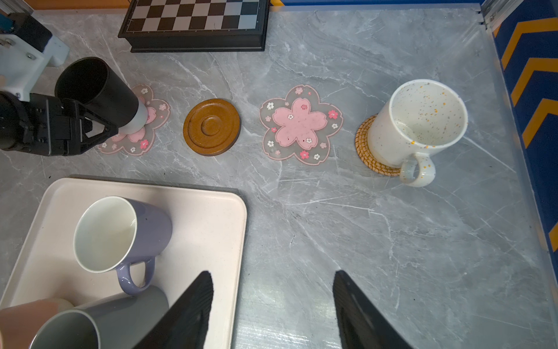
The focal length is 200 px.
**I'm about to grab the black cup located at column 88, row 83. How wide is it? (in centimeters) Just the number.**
6.7

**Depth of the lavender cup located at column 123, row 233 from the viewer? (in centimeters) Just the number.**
31.1

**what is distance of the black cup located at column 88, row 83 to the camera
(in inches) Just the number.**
13.2

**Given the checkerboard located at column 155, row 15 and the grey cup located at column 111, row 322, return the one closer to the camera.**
grey cup

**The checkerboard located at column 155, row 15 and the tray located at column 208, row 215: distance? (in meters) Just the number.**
0.429

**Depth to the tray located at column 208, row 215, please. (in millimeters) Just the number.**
328

